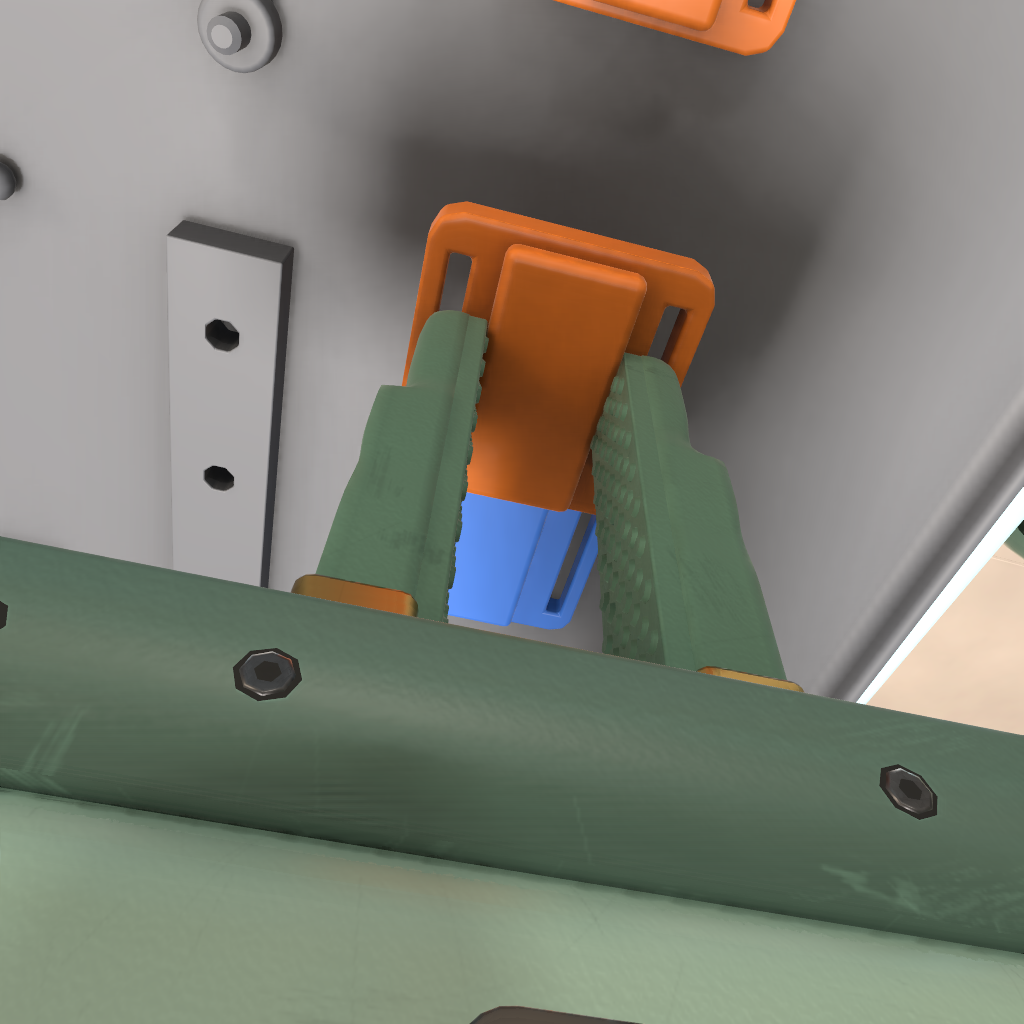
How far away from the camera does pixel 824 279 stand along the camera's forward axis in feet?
0.583

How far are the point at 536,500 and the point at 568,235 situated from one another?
5.0 cm

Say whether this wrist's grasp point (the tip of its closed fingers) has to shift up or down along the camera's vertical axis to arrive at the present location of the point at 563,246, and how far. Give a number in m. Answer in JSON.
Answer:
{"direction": "up", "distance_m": 0.020}

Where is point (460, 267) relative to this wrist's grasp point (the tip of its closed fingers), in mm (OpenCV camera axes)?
(-17, -30, 29)

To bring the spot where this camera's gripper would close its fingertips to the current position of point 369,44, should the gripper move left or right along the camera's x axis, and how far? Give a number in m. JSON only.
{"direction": "left", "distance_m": 0.032}

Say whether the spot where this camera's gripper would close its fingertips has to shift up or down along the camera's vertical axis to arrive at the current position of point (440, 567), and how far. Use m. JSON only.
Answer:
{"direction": "down", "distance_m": 0.030}

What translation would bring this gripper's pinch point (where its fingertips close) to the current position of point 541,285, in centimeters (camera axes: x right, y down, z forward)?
(-0.1, -1.3, -1.6)

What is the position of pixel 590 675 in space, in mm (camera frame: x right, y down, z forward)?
(6, 13, 67)

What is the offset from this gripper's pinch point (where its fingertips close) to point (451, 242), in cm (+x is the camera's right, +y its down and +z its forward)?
(-1.5, -2.1, -1.5)

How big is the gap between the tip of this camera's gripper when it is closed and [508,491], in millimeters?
23

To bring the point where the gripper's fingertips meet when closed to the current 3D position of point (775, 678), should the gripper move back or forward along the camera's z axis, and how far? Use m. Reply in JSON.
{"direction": "back", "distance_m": 0.063}

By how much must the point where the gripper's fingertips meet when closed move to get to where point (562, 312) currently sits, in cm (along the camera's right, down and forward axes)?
(0.3, -0.9, -1.4)

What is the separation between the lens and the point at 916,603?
221 millimetres

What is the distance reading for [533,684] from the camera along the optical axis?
0.212 ft

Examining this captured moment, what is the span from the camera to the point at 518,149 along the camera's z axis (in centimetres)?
16.5

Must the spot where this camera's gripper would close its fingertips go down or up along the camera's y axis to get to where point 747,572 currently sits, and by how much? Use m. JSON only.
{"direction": "down", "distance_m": 0.031}

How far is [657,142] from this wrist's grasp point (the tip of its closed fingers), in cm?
5.6

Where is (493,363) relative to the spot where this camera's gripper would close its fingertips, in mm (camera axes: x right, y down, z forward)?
(-9, -2, -7)

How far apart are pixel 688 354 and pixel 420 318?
0.048m

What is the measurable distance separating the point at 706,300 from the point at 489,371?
39 mm
